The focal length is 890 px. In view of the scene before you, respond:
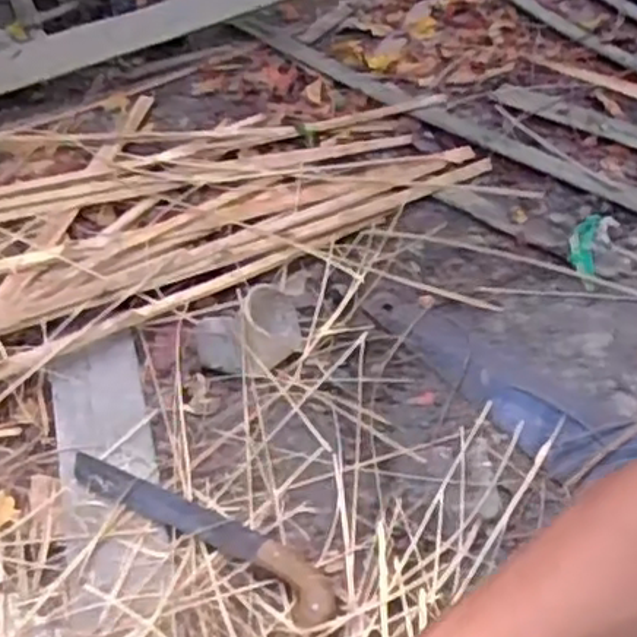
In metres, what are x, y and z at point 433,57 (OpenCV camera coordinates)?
(0.182, -0.413, 1.385)

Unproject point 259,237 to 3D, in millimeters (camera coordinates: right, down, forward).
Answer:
(-71, -99, 1085)

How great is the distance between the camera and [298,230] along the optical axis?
3.613 ft

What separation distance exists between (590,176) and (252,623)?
2.267 ft

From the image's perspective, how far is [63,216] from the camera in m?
1.15

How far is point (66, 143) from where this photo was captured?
1266 millimetres

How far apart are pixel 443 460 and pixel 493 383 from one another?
0.11 meters

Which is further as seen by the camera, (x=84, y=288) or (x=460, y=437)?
(x=84, y=288)

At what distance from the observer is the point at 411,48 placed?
141.4 centimetres

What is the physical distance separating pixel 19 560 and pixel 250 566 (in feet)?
0.72

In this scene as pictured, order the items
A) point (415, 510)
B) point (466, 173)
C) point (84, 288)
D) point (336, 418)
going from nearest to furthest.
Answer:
point (415, 510) < point (336, 418) < point (84, 288) < point (466, 173)

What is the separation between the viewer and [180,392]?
98.5 centimetres

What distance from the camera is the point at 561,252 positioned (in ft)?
3.43

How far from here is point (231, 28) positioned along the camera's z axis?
1412mm

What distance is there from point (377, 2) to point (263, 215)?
1.903 ft

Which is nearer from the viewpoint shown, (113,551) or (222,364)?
(113,551)

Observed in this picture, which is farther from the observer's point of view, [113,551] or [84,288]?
[84,288]

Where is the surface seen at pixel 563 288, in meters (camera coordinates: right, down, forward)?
(0.278, -0.034, 0.999)

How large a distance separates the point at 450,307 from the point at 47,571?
495 mm

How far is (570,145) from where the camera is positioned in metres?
1.18

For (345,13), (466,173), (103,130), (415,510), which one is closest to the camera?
(415,510)

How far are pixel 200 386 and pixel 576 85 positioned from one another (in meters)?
0.70

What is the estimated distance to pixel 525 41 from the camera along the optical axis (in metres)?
1.38
